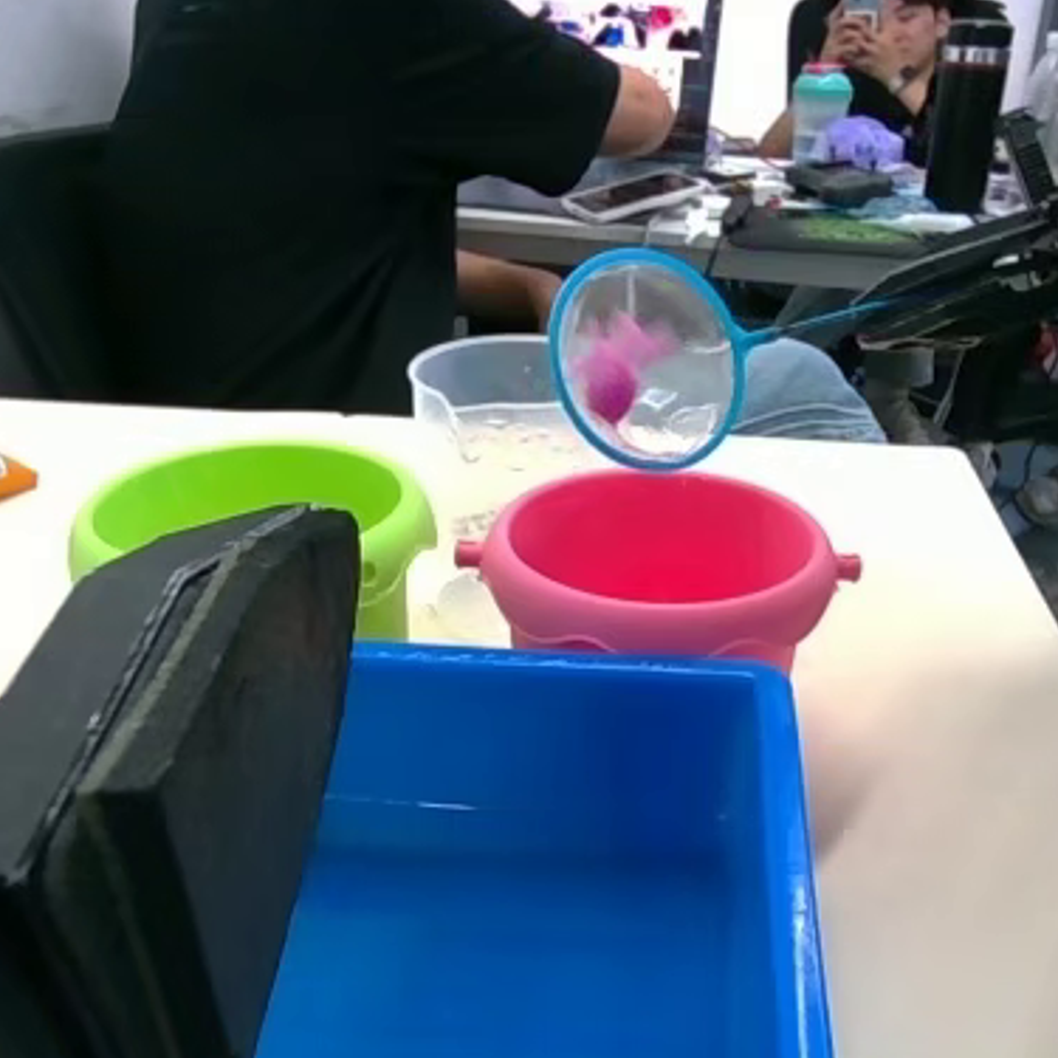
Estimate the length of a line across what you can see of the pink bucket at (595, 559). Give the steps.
True size ≈ 12.9 cm
Opposite edges: (458, 547), (843, 581)
Size in the image = √((843 − 458)² + (581 − 547)²) = 386 px
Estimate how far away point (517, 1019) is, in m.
0.283
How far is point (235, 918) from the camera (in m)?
0.068
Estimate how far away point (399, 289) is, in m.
1.027
